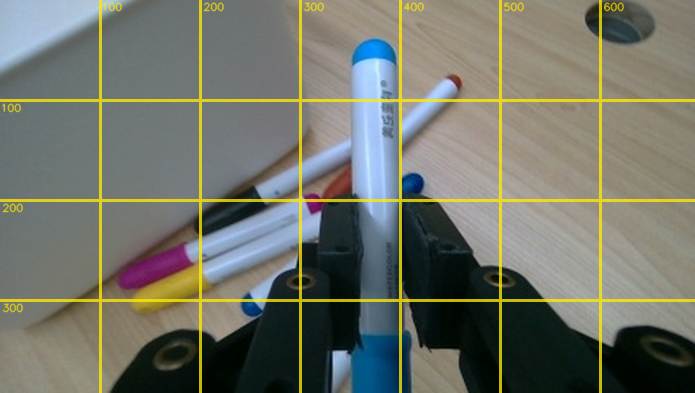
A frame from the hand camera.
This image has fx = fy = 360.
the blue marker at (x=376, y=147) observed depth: 10.9 centimeters
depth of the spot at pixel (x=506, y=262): 21.4 centimeters
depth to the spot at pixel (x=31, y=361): 21.5 centimeters
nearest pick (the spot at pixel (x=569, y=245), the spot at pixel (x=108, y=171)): The spot at pixel (x=108, y=171)
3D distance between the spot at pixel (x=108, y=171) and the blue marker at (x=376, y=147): 12.2 centimeters
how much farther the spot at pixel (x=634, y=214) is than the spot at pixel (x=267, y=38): 6.0 centimeters
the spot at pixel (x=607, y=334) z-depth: 19.4 centimeters
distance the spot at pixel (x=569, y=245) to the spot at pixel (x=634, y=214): 4.7 centimeters
